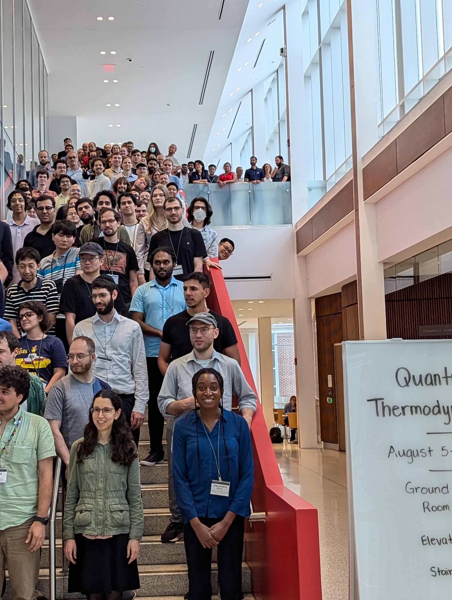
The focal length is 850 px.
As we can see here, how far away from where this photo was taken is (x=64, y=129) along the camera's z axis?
26309mm

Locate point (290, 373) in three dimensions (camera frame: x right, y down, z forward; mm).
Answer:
(2671, 3055, 35430)

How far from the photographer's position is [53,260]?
301 inches

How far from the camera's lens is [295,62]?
800 inches

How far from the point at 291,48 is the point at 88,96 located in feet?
22.6

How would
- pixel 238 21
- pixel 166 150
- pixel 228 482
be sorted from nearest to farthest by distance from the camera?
pixel 228 482, pixel 238 21, pixel 166 150

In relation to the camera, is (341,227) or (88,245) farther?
(341,227)

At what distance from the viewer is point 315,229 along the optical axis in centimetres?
1784

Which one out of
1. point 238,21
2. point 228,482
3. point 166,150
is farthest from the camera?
point 166,150

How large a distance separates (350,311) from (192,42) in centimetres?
820

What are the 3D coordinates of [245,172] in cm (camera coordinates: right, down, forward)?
(47, -312, 2079)

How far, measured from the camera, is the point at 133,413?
5410 mm

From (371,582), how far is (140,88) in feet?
71.7

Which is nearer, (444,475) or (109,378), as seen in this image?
(444,475)

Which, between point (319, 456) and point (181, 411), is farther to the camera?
point (319, 456)

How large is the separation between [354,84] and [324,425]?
8184 mm

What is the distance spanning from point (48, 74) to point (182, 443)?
19669 millimetres

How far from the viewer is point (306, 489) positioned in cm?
1182

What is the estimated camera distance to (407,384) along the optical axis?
388 centimetres

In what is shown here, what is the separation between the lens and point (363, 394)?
384cm

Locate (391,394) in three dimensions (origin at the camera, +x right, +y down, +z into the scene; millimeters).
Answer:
(742, 425, 3865)

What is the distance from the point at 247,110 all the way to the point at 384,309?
54.2 feet

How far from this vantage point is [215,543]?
442cm
